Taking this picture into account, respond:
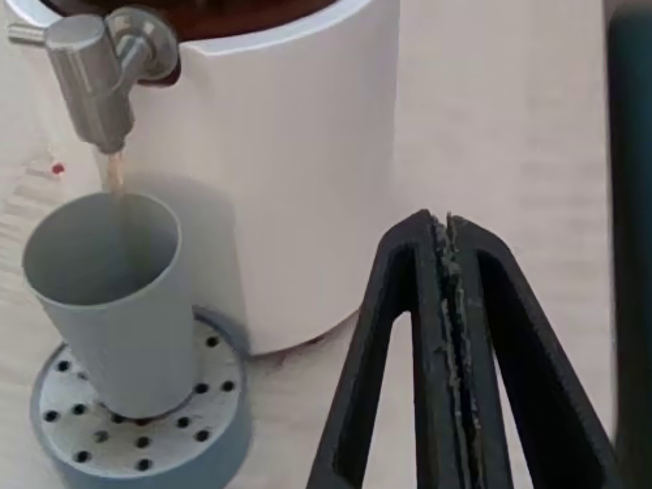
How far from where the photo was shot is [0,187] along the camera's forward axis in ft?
2.233

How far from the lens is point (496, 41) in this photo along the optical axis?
2.641ft

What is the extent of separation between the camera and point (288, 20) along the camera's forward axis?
40.0 cm

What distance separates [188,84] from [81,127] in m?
0.060

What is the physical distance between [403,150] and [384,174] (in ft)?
0.630

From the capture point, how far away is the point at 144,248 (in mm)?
446

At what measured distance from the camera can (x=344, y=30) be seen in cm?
40.5

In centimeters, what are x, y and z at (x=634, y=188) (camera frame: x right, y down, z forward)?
(42.1, -7.6, 113.2)

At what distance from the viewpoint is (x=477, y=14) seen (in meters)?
0.840

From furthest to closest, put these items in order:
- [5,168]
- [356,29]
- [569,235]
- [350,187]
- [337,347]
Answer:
[5,168] > [569,235] > [337,347] > [350,187] > [356,29]

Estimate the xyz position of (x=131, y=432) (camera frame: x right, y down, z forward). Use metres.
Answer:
(-0.107, 0.104, 0.463)

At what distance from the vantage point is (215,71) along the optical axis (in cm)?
39.3

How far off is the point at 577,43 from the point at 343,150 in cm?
43.8

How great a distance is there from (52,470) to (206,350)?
116 mm

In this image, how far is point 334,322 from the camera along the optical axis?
54.3 centimetres

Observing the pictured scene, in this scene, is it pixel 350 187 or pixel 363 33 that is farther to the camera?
pixel 350 187

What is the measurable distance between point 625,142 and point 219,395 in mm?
922

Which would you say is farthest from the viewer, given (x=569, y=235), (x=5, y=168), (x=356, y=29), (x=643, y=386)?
(x=643, y=386)

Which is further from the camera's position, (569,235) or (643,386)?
(643,386)

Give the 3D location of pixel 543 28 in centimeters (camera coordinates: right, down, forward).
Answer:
(21.2, -21.1, 82.0)

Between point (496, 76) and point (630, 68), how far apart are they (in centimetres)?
63.6

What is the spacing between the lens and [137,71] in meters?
0.370

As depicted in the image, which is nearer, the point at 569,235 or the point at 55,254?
the point at 55,254
